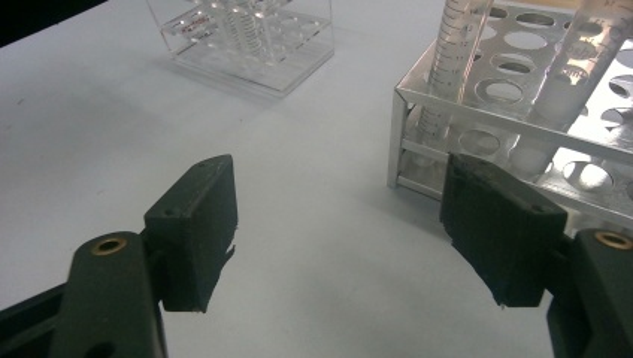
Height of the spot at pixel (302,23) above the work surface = 3.1 cm
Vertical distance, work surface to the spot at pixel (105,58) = 0.0 cm
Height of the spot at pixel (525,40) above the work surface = 7.4 cm
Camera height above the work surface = 16.2 cm
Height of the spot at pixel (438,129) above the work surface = 4.9 cm
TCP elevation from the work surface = 7.0 cm
